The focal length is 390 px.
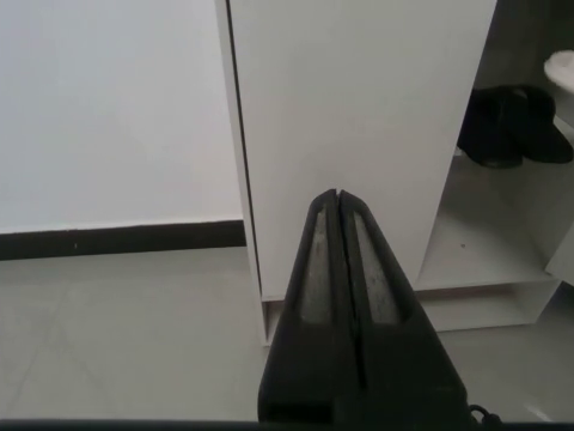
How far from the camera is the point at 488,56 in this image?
28.10 inches

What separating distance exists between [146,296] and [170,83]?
452 mm

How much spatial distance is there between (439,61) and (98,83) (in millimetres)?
589

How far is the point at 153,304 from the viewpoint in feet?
2.80

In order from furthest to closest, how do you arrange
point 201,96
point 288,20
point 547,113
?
point 201,96, point 547,113, point 288,20

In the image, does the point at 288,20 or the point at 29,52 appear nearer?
the point at 288,20

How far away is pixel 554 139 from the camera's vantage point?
1.870 ft

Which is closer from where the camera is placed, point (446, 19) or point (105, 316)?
point (446, 19)

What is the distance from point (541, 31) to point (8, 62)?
942 mm

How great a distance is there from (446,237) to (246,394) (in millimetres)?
483

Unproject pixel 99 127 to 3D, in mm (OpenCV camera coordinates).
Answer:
(-358, -168, 770)

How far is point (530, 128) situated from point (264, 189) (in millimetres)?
428

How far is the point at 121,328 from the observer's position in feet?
2.68

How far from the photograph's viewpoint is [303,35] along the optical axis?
0.38 metres

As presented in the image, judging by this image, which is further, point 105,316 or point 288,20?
point 105,316

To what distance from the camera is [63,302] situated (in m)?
0.87

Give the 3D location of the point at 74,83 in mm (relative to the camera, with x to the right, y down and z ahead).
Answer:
(-377, -235, 717)

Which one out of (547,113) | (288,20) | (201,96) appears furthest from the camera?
(201,96)

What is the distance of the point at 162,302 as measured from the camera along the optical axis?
858 millimetres

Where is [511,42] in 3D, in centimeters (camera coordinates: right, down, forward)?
(41.7, -32.1, 70.8)

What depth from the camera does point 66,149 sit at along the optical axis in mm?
793

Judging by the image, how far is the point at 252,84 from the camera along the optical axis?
1.338 feet

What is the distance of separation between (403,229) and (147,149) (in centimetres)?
53.0
